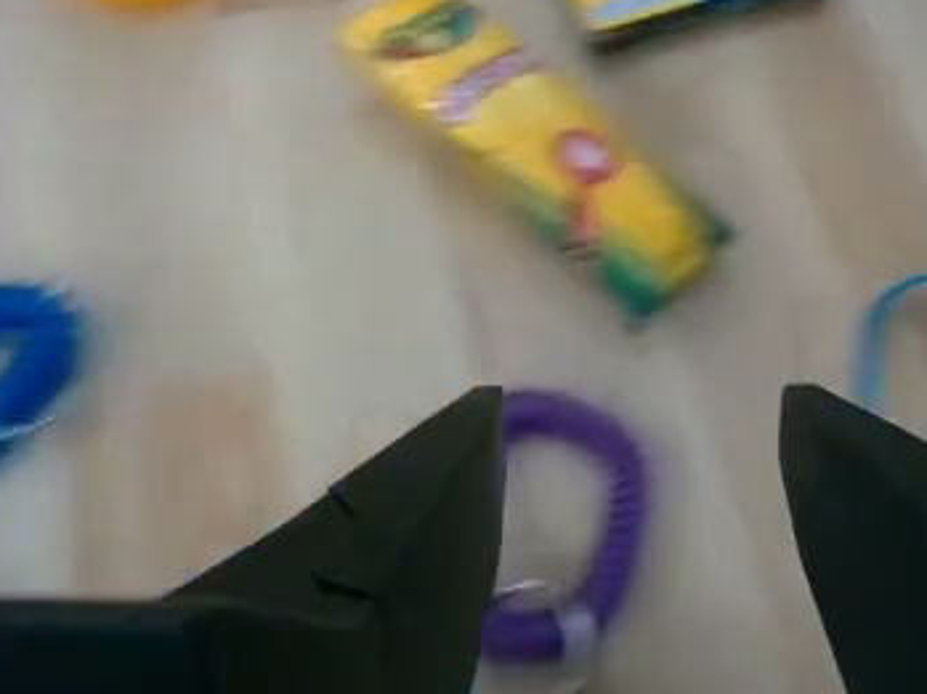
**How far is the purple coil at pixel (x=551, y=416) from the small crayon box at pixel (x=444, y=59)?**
Roughly 8.1 centimetres.

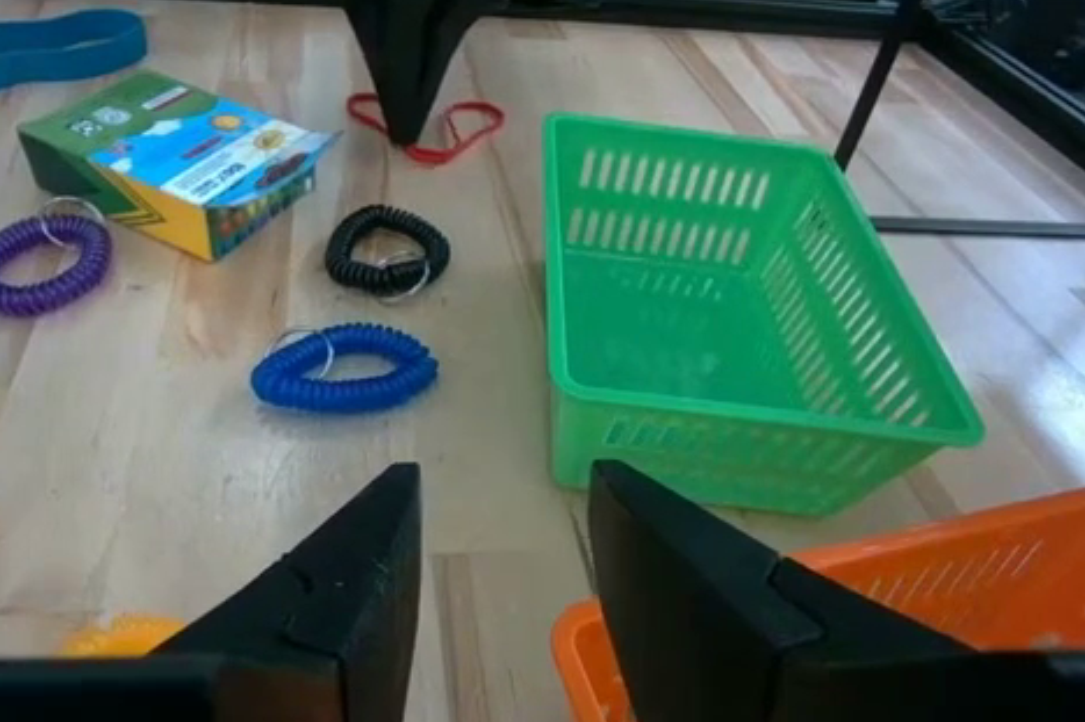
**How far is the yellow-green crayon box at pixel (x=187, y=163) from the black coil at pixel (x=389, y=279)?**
Roughly 9.3 centimetres.

